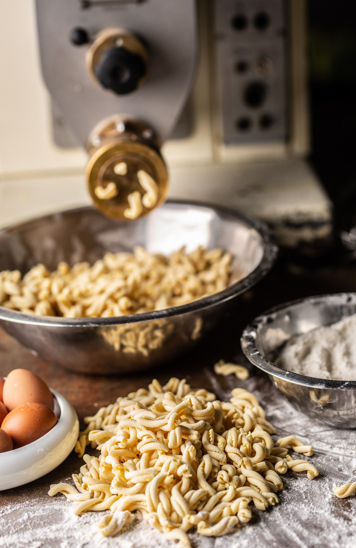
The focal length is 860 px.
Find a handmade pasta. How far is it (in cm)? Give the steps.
Location: (231, 370)
Edge pixels: (213, 366), (249, 374)
Size in pixels = √((249 - 213)² + (374 - 366)²) = 37 px
True size ≈ 4.6 cm
Distance = focal length · true size / size in pixels = 860 · 4.6 / 37 = 106.9 cm
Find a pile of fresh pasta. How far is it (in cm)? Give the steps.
Location: (182, 461)
Edge pixels: (51, 487), (311, 452)
Size in pixels = √((311 - 51)² + (487 - 452)²) = 262 px
True size ≈ 27.6 cm
Distance = focal length · true size / size in pixels = 860 · 27.6 / 262 = 90.6 cm
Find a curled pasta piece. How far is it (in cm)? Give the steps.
Location: (218, 527)
Edge pixels: (198, 531), (238, 522)
Size in pixels = √((238 - 198)² + (531 - 522)²) = 41 px
True size ≈ 4.1 cm
Distance = focal length · true size / size in pixels = 860 · 4.1 / 41 = 86.0 cm
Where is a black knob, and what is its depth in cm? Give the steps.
Location: (120, 70)
Edge pixels: (95, 67), (145, 73)
Size in pixels = √((145 - 95)² + (73 - 67)²) = 50 px
True size ≈ 6.3 cm
Distance = focal length · true size / size in pixels = 860 · 6.3 / 50 = 108.4 cm
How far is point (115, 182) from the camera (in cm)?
113.7
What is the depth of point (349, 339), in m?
1.026
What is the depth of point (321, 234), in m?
1.319
